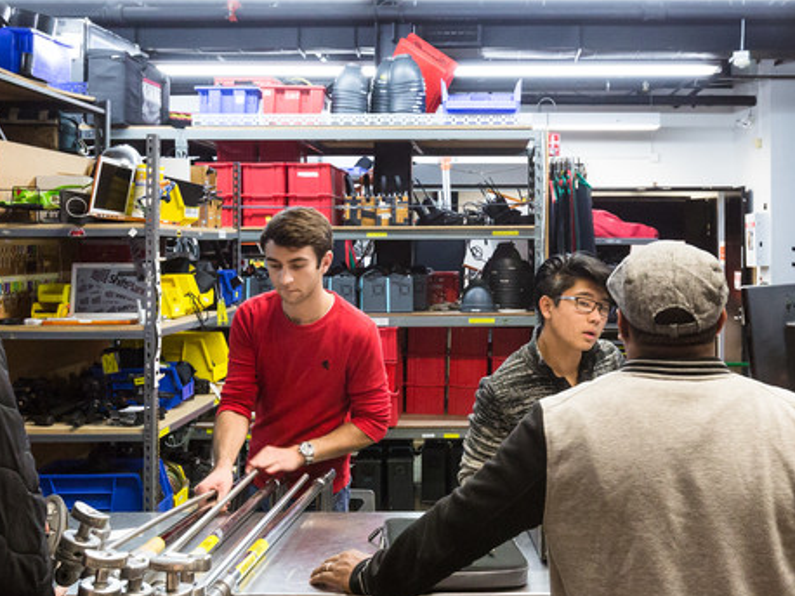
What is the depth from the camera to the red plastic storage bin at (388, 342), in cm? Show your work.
Edge pixels: (388, 326), (390, 363)
Physical size across the line of sight ≈ 25.8 cm
Size in pixels = √((390 - 388)² + (363 - 326)²) = 37 px
Focal length ≈ 770 px
Distance = focal length · physical size / size in pixels = 770 · 25.8 / 37 = 536.9 cm
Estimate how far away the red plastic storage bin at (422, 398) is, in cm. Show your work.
Edge pixels: (403, 400), (446, 400)
Physical size across the line of sight ≈ 30.5 cm
Size in pixels = 446 - 403 = 43 px
Distance = focal length · physical size / size in pixels = 770 · 30.5 / 43 = 546.2 cm
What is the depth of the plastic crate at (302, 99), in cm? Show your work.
Edge pixels: (273, 99), (325, 99)
Physical size across the line of sight ≈ 38.3 cm
Size in pixels = 325 - 273 = 52 px
Distance = focal length · physical size / size in pixels = 770 · 38.3 / 52 = 567.1 cm
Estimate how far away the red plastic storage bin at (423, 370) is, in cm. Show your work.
Edge pixels: (405, 370), (446, 370)
Physical size across the line of sight ≈ 29.5 cm
Size in pixels = 446 - 405 = 41 px
Distance = focal length · physical size / size in pixels = 770 · 29.5 / 41 = 554.0 cm
